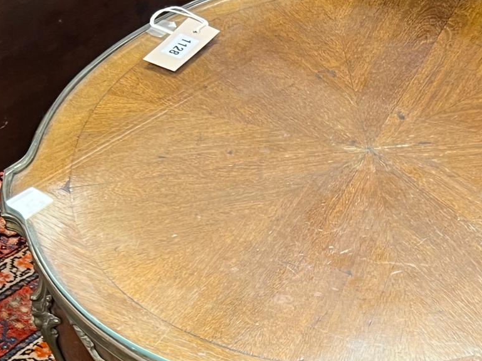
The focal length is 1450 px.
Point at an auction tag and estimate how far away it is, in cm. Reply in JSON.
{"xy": [182, 44], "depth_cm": 158.5}
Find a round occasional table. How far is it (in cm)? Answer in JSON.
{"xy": [370, 285], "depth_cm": 134.1}
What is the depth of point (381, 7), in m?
1.640
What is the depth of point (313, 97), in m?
1.530
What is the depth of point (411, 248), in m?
1.374
